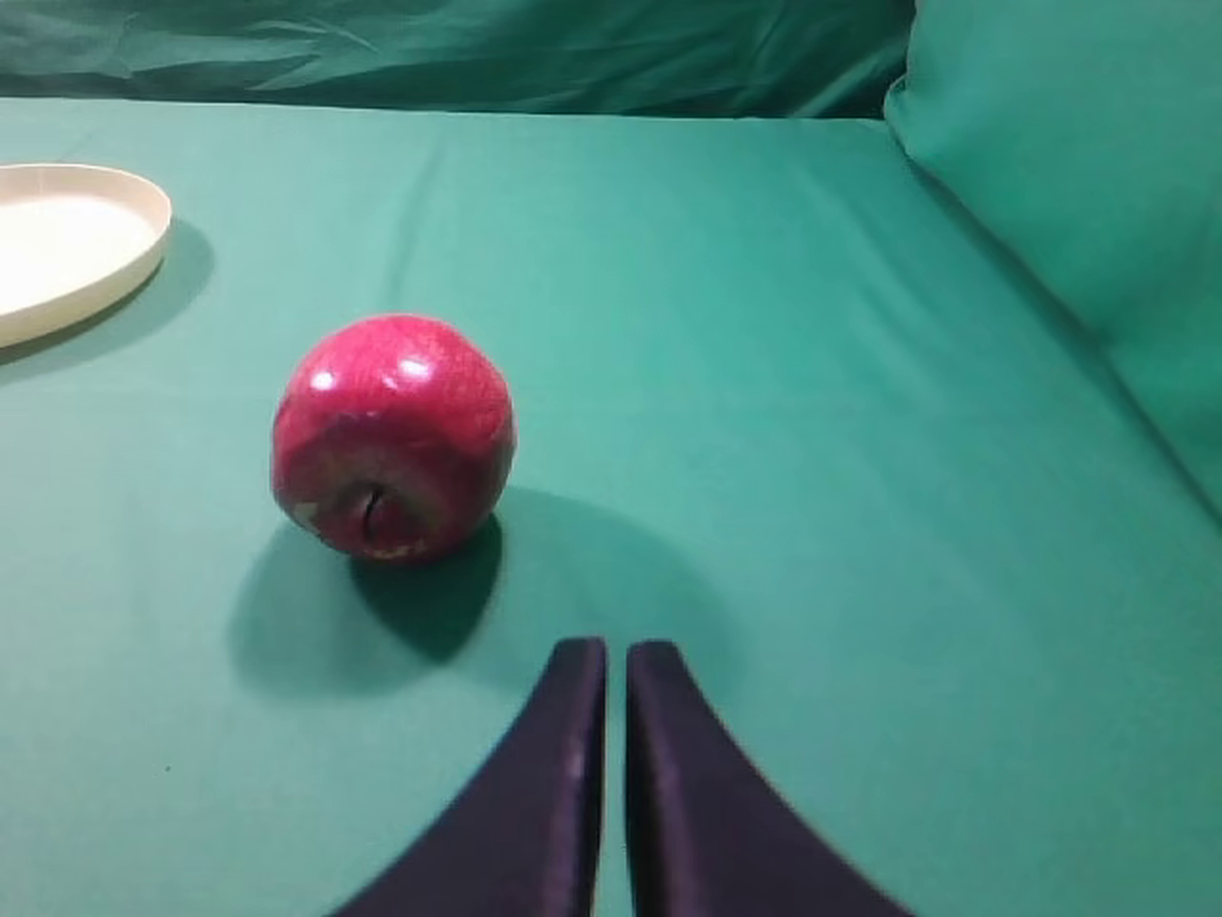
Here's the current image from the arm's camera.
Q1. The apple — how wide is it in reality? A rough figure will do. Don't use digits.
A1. Seventy-two millimetres

